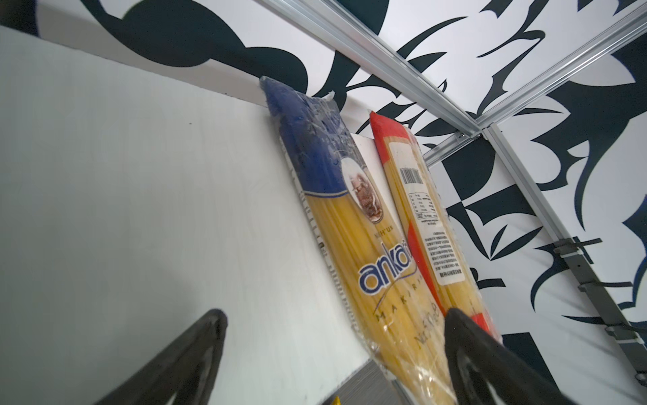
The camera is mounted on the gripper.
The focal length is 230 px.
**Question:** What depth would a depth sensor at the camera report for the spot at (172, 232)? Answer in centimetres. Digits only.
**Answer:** 11

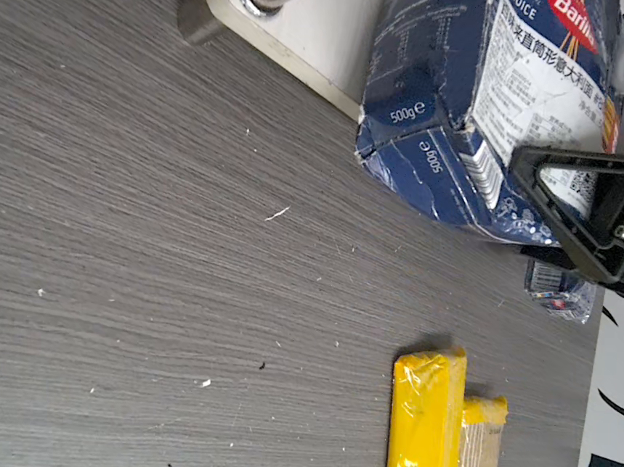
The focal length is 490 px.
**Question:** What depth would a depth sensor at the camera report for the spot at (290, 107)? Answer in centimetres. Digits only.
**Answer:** 35

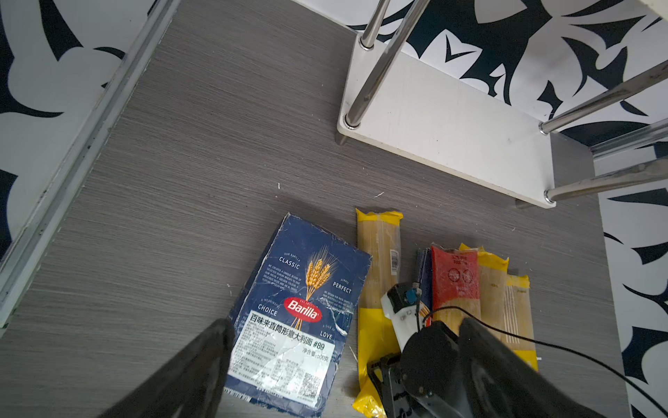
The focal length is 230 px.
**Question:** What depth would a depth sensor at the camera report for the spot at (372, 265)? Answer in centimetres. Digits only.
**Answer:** 38

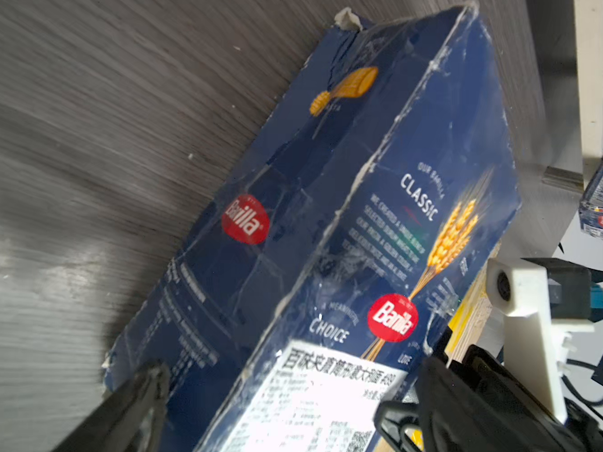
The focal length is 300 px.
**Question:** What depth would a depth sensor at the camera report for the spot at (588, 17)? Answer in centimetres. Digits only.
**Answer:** 19

